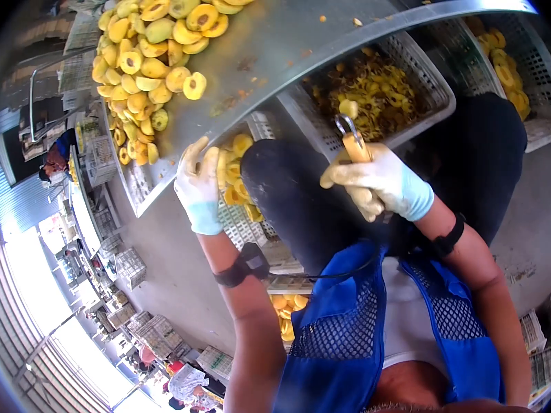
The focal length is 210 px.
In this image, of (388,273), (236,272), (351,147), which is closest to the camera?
(351,147)

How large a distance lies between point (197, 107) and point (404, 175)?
0.474m

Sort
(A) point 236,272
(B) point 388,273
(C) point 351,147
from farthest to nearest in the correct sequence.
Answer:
(A) point 236,272 → (B) point 388,273 → (C) point 351,147

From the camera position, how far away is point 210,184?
306 mm

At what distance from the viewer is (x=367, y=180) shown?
222 millimetres

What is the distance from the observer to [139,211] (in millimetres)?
667

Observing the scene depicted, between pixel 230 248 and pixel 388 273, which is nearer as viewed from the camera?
pixel 388 273

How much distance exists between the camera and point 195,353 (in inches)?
97.44

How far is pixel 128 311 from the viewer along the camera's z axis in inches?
156.02

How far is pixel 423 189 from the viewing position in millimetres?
216

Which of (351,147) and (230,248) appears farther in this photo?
(230,248)

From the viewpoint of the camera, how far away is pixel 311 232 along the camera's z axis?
38.9 cm

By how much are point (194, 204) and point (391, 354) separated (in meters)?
0.331

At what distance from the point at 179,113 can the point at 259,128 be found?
0.240 metres

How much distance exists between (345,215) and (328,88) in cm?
48.1

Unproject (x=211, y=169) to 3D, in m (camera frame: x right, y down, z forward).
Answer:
(-0.098, -0.056, 0.311)

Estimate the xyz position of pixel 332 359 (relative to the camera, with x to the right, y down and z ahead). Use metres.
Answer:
(0.062, 0.171, 0.184)

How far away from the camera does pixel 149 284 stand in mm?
2300

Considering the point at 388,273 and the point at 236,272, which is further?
the point at 236,272

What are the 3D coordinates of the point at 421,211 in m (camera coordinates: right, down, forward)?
(0.186, 0.005, 0.225)

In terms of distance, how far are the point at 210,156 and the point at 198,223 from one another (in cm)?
10.6

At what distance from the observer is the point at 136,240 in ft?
6.664

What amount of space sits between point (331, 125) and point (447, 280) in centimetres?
60.3
